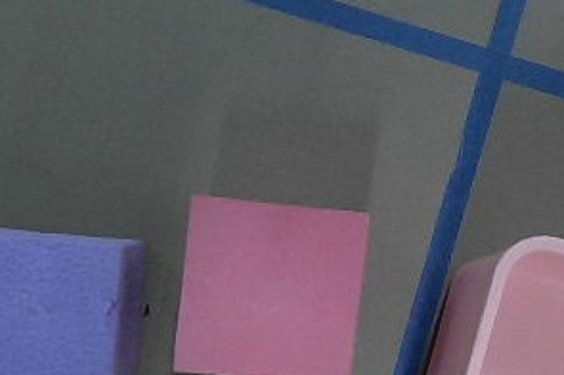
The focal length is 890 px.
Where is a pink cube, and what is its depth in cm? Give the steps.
Position in the image: (270, 305)
Edges: (184, 282), (359, 301)
Span in pixels = √((359 - 184)² + (301 - 282)²) = 176 px
True span ≈ 5.9 cm
Depth = focal length · true span / span in pixels = 890 · 5.9 / 176 = 29.8 cm
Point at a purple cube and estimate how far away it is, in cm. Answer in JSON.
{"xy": [37, 312], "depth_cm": 28.9}
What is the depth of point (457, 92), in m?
0.36
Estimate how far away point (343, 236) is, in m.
0.30
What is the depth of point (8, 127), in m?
0.34
